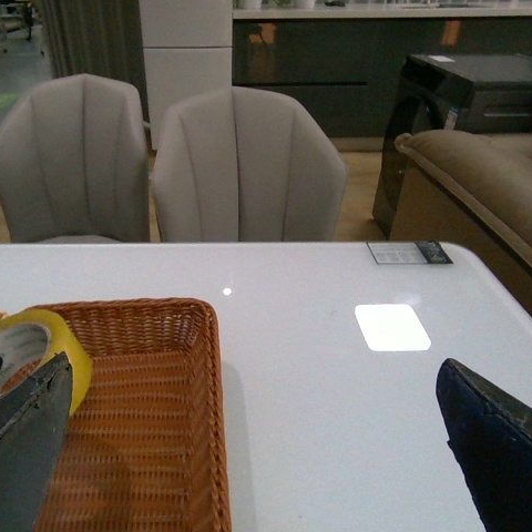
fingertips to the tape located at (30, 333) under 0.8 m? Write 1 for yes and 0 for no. 1
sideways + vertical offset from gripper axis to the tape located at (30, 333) 0.197 m left, then 0.204 m down
